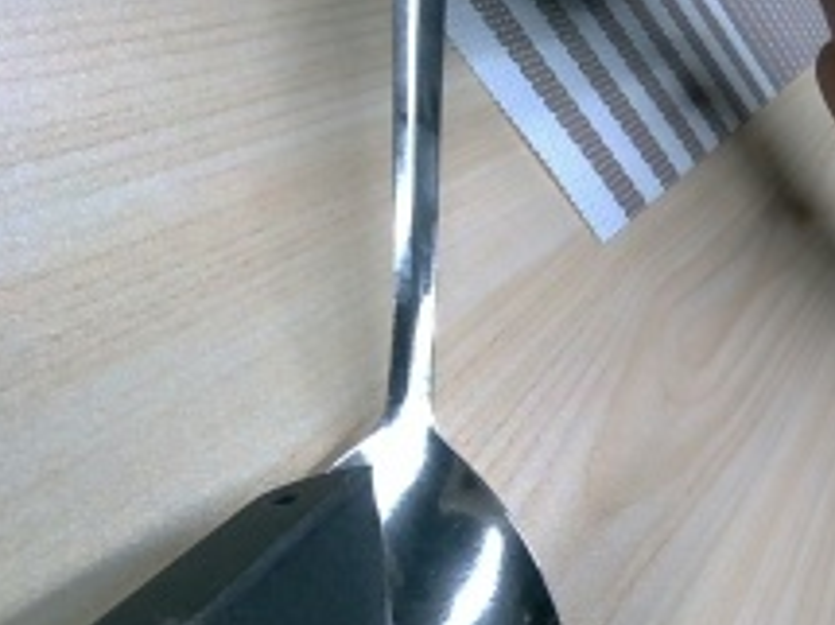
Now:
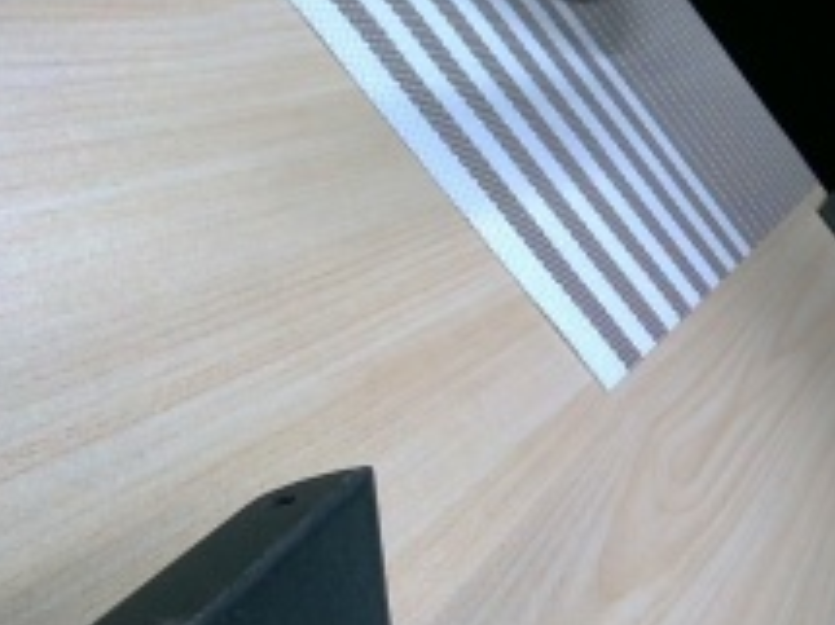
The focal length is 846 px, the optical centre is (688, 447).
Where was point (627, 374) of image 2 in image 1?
[627, 223]
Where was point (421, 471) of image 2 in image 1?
[339, 328]
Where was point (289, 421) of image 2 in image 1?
[125, 238]
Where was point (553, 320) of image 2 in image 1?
[534, 143]
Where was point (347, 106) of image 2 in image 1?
out of view
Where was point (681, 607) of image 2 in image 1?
[691, 523]
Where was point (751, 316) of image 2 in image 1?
[776, 171]
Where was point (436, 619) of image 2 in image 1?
hidden
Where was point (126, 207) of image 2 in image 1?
out of view
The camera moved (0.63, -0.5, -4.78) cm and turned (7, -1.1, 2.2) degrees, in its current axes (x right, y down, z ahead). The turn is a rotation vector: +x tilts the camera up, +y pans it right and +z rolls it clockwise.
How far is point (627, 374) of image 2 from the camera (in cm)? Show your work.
Match in image 1: (627, 223)
Lens distortion: small
Corrected for the turn = (627, 223) rotated by (-7, 1.1, -2.2) degrees = (638, 333)
Disparity in y = 333 - 374 = -41 px
Pixels from centre = 333 - 447 = -114 px
Depth = (focal length * move down - pixels from centre * move ahead) / disparity = (846 * (-0.5) - (-114) * (-4.78)) / (-41) = (-423 - 544.92) / (-41) = -967.92 / (-41) = 23.6 cm
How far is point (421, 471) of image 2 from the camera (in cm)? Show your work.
Match in image 1: (339, 328)
Lens distortion: small
Corrected for the turn = (339, 328) rotated by (-7, 1.1, -2.2) degrees = (359, 446)
Disparity in x = 359 - 421 = -62 px
Pixels from centre = 359 - 688 = -329 px
Depth = (focal length * move right - pixels from centre * move ahead) / disparity = (846 * 0.63 - (-329) * (-4.78)) / (-62) = (532.98 - 1572.62) / (-62) = -1039.64 / (-62) = 16.8 cm
